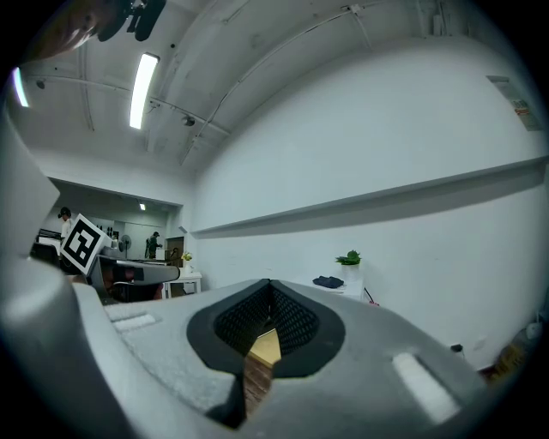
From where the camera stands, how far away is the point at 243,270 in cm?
147.4

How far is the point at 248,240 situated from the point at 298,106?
5.017ft

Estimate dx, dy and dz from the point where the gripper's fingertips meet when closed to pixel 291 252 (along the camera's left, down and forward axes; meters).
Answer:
(-0.160, 0.250, 0.976)

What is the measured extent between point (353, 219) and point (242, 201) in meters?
1.080

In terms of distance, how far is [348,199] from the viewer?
2.405 ft

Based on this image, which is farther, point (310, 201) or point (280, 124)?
point (280, 124)

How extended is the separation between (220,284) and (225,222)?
1.009 m

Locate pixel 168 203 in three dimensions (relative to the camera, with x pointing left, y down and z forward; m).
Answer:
(2.434, -0.314, 2.534)

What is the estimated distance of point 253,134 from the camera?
57.90 inches

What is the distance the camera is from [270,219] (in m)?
1.279

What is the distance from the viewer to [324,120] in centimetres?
85.3

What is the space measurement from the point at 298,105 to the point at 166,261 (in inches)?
164.60

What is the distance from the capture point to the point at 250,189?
4.361 feet

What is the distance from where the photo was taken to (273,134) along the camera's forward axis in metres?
1.222

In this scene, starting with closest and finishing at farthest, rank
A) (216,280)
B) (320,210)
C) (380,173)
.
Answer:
1. (380,173)
2. (320,210)
3. (216,280)

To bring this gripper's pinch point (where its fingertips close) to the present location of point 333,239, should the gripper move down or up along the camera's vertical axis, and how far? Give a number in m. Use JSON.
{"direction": "down", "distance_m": 0.108}

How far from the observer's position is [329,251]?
0.873 m

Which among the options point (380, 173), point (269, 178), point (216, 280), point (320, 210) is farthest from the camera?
point (216, 280)

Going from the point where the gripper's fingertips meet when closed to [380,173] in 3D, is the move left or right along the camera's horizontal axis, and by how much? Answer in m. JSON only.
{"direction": "right", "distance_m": 0.606}

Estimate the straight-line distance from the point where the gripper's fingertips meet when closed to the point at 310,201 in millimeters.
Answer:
812

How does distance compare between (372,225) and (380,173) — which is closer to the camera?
(380,173)

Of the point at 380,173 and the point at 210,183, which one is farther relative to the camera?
the point at 210,183

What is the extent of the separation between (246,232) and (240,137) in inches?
53.52

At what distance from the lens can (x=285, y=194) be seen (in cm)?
101.5

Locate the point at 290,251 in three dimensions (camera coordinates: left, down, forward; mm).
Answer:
(-147, 298, 1090)

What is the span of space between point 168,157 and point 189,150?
34.26 inches

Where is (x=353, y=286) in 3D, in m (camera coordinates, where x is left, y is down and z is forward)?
(-0.397, 0.345, 0.536)
